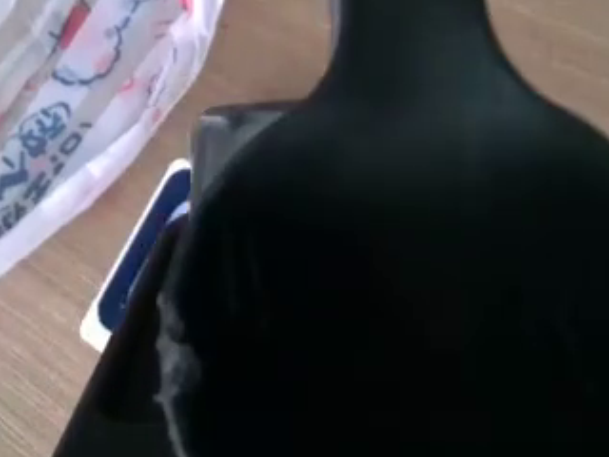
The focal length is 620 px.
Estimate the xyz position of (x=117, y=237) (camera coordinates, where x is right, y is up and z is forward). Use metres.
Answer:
(-0.116, -0.005, 0.377)

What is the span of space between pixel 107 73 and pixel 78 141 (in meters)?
0.052

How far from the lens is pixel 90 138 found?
0.398 meters

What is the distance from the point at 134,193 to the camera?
0.388 metres

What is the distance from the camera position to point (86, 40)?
424 mm

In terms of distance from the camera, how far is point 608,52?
0.401 metres

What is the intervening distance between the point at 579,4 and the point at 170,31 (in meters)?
0.250

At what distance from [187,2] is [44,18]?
13.0 centimetres

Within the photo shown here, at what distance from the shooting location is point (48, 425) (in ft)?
1.109

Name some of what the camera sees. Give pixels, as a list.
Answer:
- scanner (137, 250)

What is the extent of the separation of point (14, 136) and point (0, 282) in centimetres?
10.4

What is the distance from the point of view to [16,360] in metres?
0.353

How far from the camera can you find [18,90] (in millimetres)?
418

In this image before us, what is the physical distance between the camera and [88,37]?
42.4cm

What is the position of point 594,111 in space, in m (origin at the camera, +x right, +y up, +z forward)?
(0.170, 0.069, 0.388)
